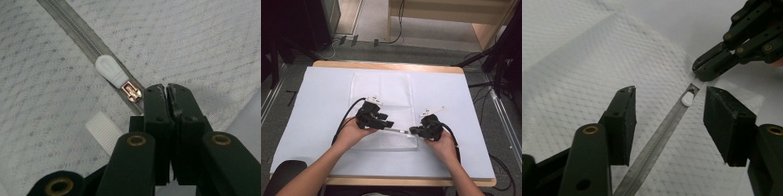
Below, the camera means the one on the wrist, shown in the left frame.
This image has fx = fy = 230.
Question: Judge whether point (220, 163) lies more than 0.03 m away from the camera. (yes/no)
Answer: yes

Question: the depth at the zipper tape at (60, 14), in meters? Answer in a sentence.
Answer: The scene depth at the zipper tape at (60, 14) is 0.152 m.

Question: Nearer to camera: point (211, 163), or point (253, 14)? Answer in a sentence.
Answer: Of point (211, 163) and point (253, 14), the shallower in depth is point (211, 163).

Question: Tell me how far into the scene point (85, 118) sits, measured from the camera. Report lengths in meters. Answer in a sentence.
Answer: The distance between the lens and point (85, 118) is 0.117 m.

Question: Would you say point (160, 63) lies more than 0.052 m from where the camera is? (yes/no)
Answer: yes

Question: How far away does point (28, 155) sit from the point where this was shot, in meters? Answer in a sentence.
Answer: The z-distance from the camera to point (28, 155) is 0.119 m.

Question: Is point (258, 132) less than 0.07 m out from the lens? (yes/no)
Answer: no

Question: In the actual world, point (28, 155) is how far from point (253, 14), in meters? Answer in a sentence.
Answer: The direct distance between point (28, 155) and point (253, 14) works out to 0.139 m.

